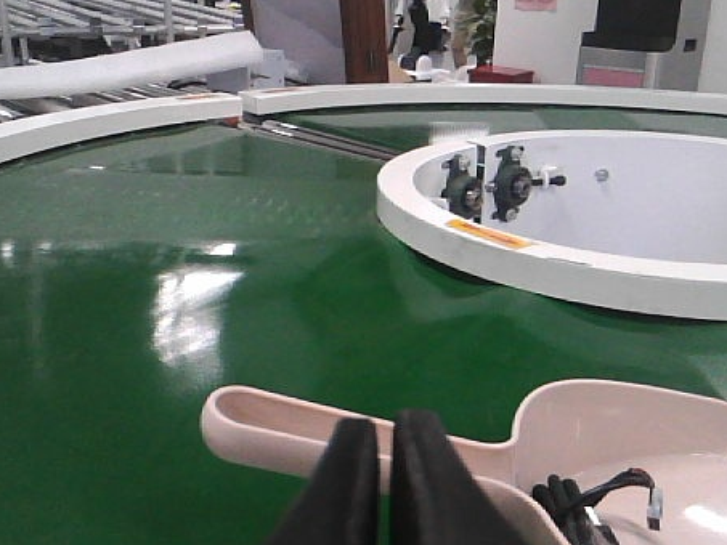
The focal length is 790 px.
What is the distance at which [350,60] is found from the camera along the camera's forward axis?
79.71 inches

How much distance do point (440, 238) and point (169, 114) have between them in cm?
76.5

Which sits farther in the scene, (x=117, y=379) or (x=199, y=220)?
(x=199, y=220)

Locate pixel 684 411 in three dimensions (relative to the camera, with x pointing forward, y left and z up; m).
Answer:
(0.420, -0.171, -0.074)

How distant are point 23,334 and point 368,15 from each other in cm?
160.6

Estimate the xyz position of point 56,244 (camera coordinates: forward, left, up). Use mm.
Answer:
(746, 284, 26)

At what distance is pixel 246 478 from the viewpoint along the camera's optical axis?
40.8 centimetres

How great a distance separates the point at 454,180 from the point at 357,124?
45.4 centimetres

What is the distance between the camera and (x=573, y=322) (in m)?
0.60

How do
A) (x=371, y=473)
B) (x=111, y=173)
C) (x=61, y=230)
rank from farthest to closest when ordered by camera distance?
(x=111, y=173) → (x=61, y=230) → (x=371, y=473)

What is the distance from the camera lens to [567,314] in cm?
60.8

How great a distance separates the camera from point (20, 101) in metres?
1.72

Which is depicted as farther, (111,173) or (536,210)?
(536,210)

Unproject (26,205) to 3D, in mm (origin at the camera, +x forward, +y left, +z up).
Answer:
(860, 360, 71)

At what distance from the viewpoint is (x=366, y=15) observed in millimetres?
1987

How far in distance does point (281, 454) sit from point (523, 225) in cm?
89.3

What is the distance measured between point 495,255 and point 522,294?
39 millimetres

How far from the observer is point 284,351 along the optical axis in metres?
0.55

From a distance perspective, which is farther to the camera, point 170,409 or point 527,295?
point 527,295

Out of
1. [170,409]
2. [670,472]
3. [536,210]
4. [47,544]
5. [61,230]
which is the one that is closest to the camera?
[47,544]

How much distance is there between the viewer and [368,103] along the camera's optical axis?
1570 mm

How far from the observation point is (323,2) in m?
2.03

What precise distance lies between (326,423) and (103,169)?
81.4 cm
